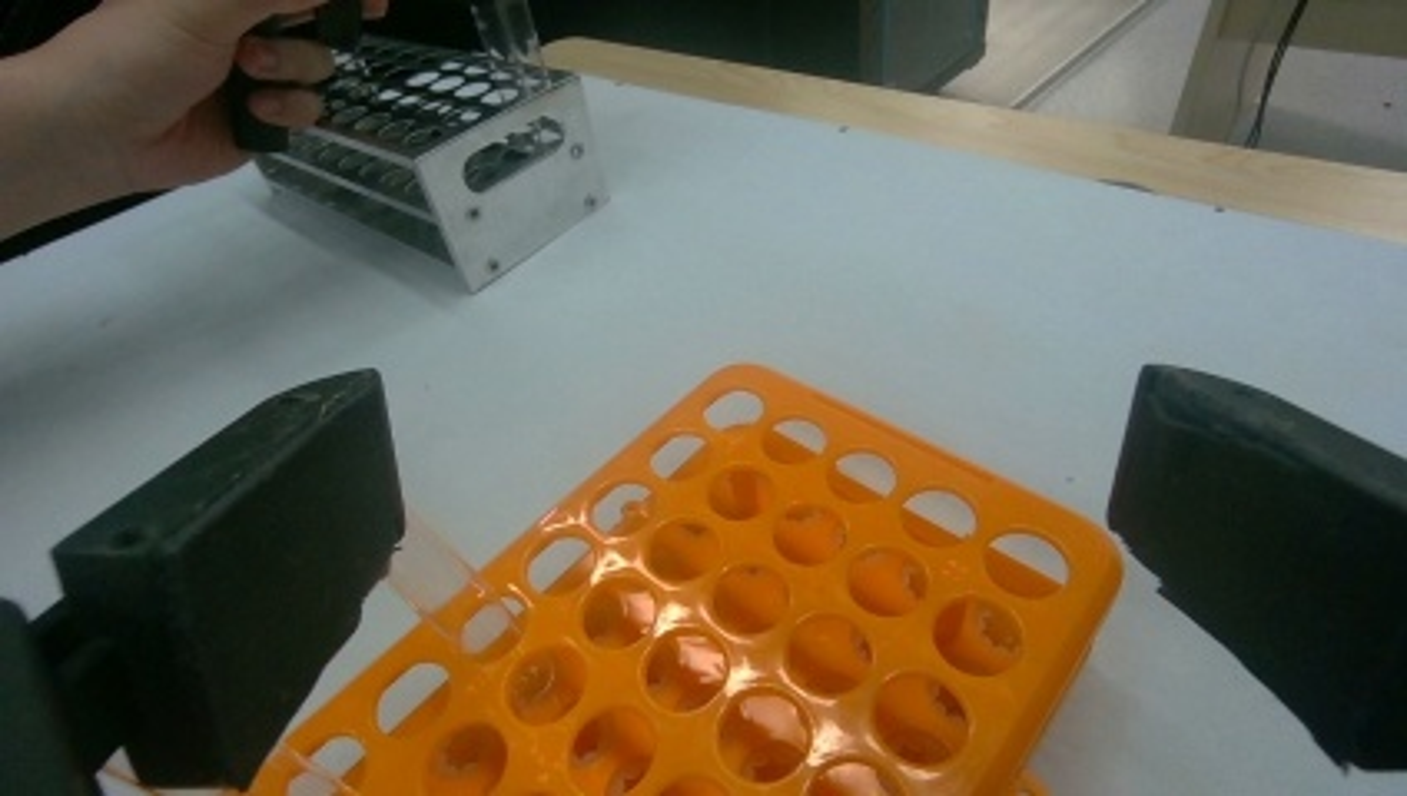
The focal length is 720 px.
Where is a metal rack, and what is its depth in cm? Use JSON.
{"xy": [449, 150], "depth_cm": 32.8}
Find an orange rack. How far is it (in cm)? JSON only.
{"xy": [731, 631], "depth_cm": 16.2}
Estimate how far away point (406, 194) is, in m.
0.357
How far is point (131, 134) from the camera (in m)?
0.307
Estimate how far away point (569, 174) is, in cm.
38.5
